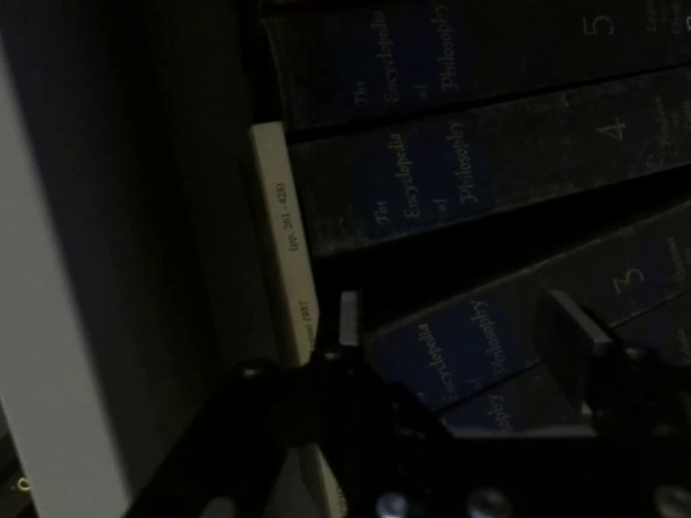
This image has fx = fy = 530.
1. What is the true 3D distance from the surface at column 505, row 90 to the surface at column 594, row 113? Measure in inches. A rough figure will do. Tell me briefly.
Roughly 2 inches.
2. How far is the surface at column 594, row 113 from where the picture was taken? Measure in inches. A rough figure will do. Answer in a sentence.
Its depth is about 10 inches.
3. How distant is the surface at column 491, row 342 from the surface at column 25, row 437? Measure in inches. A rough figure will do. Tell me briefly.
Close to 7 inches.
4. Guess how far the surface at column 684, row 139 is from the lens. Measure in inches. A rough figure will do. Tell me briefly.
10 inches from the camera.
